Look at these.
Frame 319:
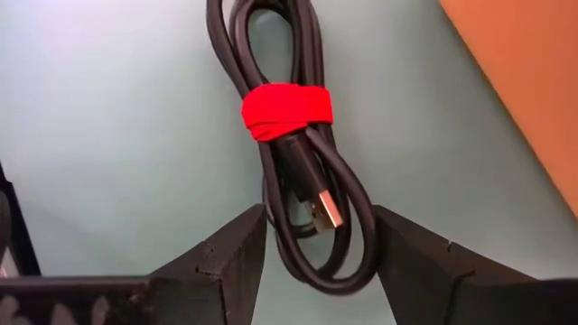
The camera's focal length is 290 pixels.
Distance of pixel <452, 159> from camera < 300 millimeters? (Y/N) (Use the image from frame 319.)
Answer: Y.
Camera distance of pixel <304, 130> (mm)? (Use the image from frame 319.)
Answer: Around 99 millimeters.
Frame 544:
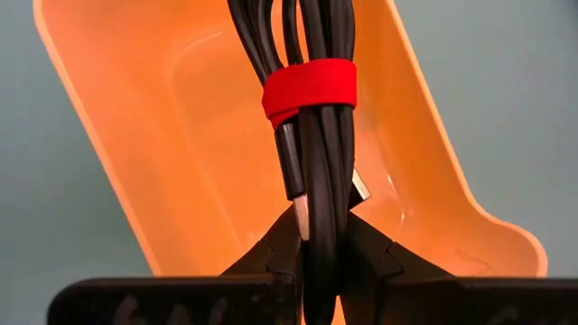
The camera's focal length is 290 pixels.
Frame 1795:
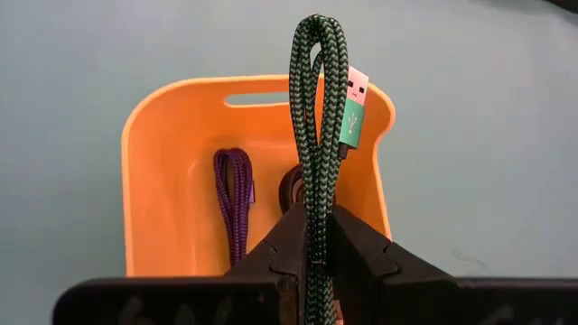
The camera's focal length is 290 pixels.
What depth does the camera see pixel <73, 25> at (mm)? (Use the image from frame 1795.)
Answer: Around 226 millimeters.
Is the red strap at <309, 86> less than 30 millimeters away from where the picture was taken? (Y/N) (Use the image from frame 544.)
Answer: N.
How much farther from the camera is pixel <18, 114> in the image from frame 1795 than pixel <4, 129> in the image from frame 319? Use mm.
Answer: 74 millimeters.
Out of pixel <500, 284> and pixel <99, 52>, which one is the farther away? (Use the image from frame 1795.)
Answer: Pixel <99, 52>.
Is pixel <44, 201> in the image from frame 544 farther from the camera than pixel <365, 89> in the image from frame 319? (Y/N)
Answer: Y.
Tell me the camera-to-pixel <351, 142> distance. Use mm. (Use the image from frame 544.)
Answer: Around 84 millimeters.
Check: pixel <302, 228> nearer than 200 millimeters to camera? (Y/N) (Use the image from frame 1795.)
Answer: Y.
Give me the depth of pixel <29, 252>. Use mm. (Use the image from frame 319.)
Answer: Around 128 millimeters.
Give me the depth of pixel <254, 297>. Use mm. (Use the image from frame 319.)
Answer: Around 87 millimeters.
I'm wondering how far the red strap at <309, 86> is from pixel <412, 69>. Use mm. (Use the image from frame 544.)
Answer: Around 94 millimeters.
